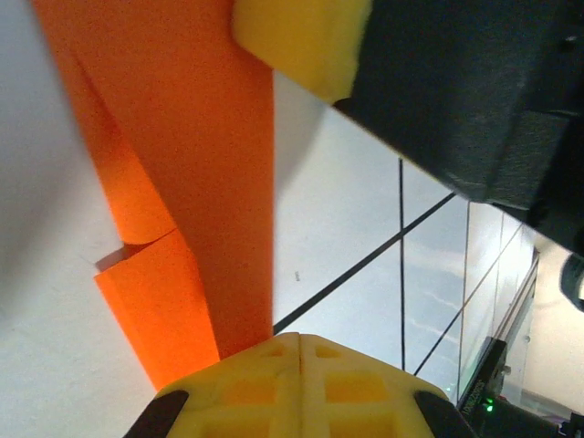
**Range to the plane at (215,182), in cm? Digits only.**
9.1

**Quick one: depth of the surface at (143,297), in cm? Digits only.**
8.0

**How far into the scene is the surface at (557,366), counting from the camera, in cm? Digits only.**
58.2

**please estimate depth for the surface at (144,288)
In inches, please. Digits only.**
3.2

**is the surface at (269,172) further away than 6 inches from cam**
No.

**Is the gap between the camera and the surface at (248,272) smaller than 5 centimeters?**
No.

